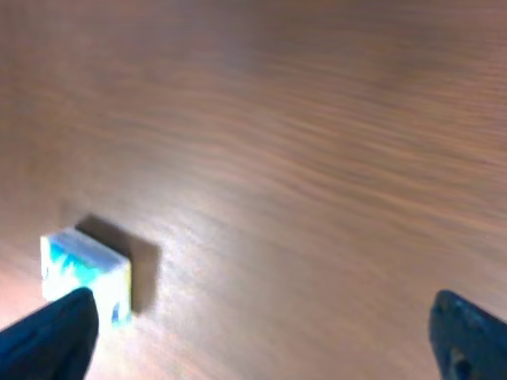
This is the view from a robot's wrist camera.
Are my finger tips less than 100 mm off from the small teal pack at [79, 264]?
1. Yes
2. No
2
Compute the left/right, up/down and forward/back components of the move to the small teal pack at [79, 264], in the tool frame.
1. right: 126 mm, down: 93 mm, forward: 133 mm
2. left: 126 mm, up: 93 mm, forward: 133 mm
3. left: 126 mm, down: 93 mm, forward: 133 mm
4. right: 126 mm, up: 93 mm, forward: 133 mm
3
